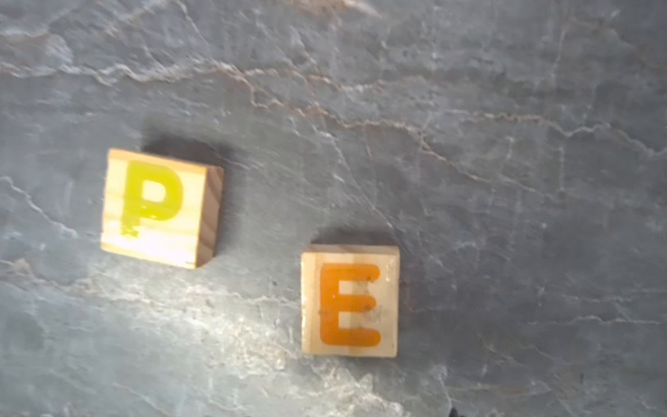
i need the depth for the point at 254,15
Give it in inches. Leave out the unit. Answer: 4.8
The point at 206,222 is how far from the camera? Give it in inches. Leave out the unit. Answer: 4.6
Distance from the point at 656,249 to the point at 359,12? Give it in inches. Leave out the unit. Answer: 4.6
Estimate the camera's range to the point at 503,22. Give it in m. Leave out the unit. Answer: 0.115
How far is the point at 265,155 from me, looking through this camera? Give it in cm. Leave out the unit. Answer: 12.4
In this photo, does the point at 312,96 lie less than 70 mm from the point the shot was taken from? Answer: No
